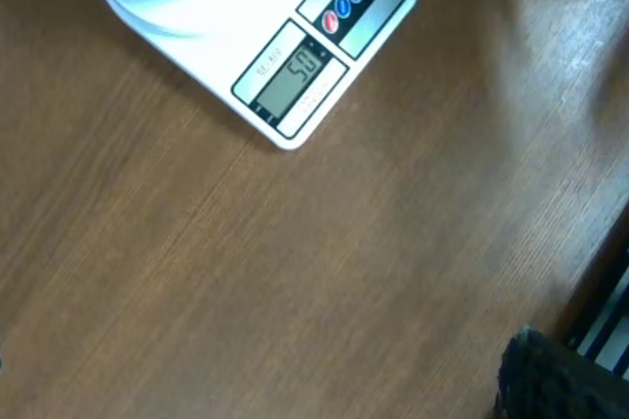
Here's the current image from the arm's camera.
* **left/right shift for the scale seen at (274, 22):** Right by 1.2 cm
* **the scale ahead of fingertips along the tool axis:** 31.1 cm
